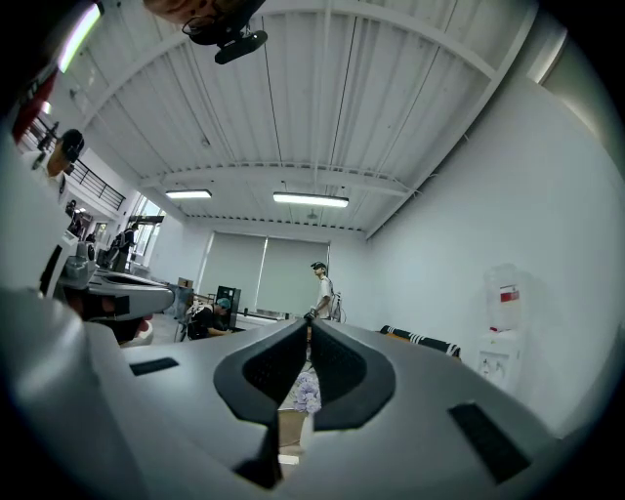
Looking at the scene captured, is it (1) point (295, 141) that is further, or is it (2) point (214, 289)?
(2) point (214, 289)

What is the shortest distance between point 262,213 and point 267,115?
2312 mm

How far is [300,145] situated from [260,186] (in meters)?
1.140

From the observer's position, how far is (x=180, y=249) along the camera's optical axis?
3499mm

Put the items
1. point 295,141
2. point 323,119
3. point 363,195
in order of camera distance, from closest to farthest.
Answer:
point 323,119 → point 295,141 → point 363,195

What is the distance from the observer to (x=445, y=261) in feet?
4.421

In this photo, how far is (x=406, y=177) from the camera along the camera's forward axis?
6.186 ft

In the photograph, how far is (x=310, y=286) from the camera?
3538 mm

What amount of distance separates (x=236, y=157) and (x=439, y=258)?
3088 millimetres

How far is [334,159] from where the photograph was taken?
1.840m

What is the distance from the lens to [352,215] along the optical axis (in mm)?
3090

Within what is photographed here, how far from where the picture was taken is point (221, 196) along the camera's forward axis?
283.6 cm

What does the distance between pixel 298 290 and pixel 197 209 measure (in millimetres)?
3491

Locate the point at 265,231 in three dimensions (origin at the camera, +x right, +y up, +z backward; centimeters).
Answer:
(-124.7, 40.2, -374.5)

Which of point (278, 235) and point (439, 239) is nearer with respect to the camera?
point (439, 239)

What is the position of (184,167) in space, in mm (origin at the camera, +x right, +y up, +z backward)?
(-2338, 1452, -1975)

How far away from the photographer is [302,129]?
146.1 centimetres
